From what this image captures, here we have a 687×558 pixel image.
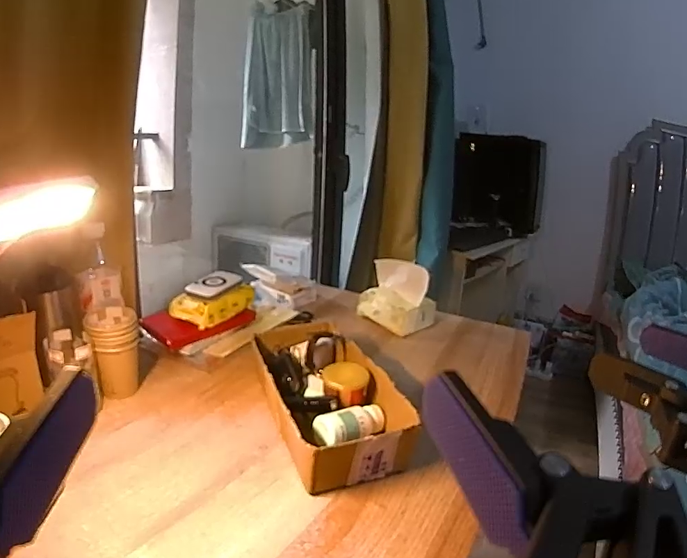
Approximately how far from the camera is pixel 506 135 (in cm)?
209.2

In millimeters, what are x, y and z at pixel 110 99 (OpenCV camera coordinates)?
(-311, -249, 483)

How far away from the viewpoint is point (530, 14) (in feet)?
6.081

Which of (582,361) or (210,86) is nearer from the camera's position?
(582,361)

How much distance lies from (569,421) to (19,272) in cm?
201.3

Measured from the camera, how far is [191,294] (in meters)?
0.651

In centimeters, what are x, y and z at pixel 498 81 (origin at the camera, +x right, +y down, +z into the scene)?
(89.3, -103.6, 203.7)

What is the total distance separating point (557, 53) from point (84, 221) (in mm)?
2345

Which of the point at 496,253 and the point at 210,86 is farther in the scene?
the point at 210,86

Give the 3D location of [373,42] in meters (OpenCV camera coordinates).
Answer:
(0.158, -0.930, 1.515)

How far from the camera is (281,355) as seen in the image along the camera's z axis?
21.96 inches

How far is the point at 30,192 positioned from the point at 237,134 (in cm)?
252.6

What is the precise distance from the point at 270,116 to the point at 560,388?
6.659ft

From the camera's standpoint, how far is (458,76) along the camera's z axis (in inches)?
83.22

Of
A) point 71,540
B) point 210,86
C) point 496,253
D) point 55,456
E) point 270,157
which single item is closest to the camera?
point 55,456

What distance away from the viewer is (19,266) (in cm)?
44.3

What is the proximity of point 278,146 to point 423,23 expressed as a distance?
1077 millimetres

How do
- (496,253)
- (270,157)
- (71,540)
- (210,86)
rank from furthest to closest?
(270,157)
(210,86)
(496,253)
(71,540)

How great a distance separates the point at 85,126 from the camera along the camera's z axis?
1.561 feet

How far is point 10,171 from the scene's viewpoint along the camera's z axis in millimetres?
393

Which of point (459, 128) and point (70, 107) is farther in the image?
point (459, 128)

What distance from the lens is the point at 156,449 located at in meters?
0.417

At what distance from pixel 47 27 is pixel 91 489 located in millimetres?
566
